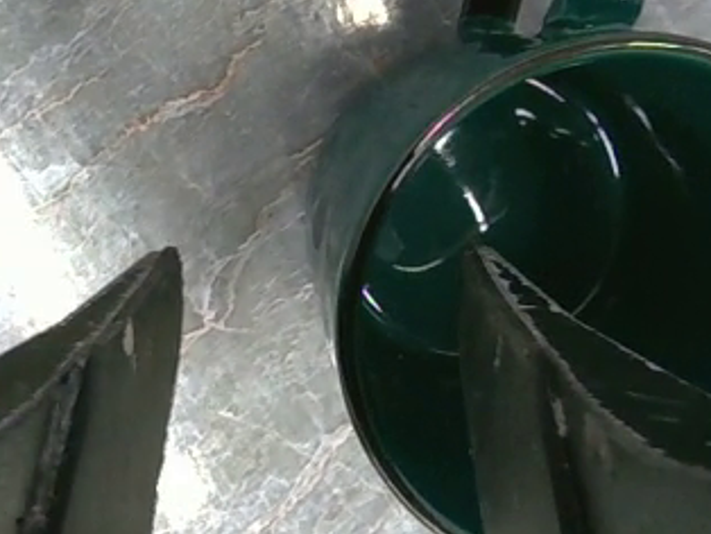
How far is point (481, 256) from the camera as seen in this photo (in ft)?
0.469

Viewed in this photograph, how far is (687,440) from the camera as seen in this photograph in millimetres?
75

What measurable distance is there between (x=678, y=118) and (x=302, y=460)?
125 mm

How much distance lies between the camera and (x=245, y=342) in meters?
0.221

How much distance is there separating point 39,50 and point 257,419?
4.09 inches

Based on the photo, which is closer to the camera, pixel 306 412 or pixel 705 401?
pixel 705 401

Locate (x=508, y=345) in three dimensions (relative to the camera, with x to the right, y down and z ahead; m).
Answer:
(0.018, 0.009, 0.105)

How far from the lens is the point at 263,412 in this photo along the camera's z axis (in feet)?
0.745

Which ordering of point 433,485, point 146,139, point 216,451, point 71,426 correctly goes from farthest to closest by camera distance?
point 216,451
point 146,139
point 433,485
point 71,426

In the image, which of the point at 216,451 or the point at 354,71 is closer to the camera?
the point at 354,71

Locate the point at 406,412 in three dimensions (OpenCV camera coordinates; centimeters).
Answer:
(0.9, 2.7, 17.2)

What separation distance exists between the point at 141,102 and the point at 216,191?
27 millimetres

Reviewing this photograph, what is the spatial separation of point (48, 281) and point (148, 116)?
0.151 ft

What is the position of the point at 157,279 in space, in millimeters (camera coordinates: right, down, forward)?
(-28, 2, 127)

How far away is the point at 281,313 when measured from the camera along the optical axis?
0.221m

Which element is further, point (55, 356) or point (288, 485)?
point (288, 485)

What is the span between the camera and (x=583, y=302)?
22.1 centimetres

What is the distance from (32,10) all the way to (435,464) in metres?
0.130

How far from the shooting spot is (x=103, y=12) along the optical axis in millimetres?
194

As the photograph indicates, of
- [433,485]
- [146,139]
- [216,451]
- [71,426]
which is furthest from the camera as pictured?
[216,451]

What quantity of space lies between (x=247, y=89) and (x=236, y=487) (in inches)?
3.97

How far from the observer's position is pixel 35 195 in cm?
20.4

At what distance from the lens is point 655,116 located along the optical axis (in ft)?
0.589
